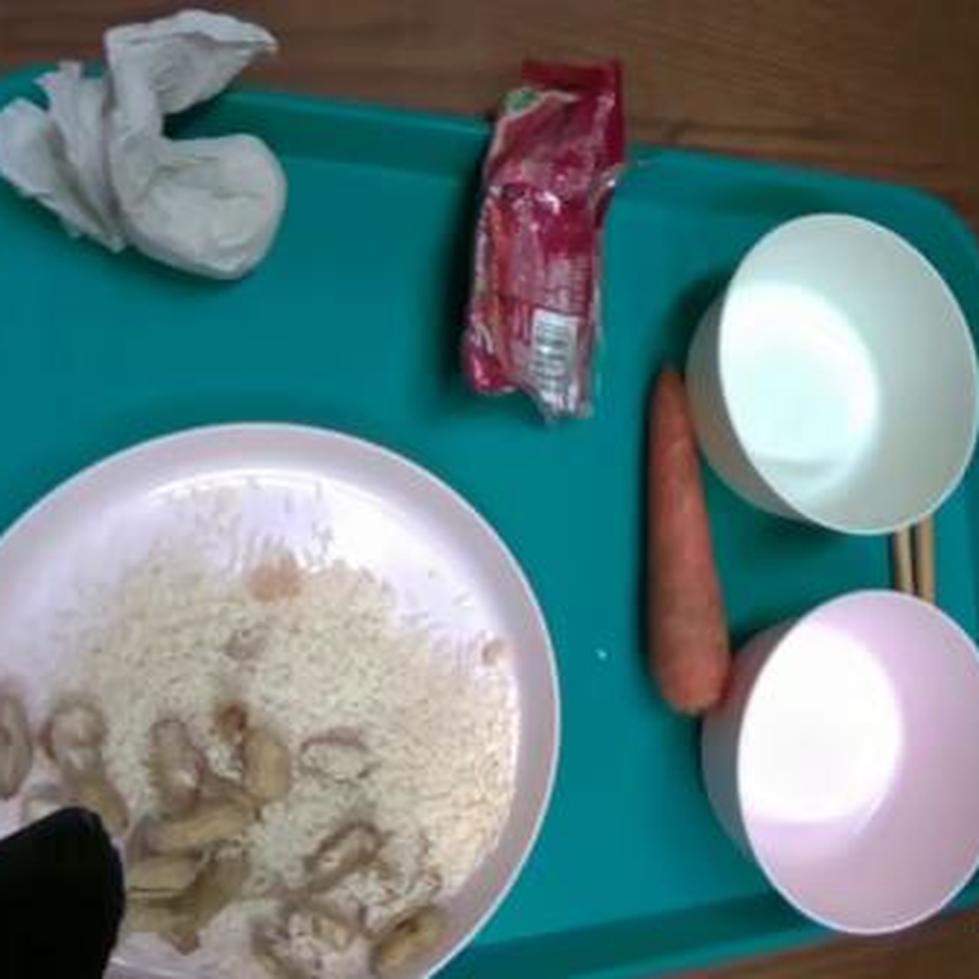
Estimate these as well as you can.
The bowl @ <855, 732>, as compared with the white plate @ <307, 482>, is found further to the right in the image.
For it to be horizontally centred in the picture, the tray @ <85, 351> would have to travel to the right.
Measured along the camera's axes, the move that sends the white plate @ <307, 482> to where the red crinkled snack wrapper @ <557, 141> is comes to 8.0 centimetres to the right, 12.4 centimetres up and 3.5 centimetres forward.
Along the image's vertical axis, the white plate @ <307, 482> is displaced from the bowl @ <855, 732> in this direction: up.
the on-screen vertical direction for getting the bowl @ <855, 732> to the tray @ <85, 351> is up
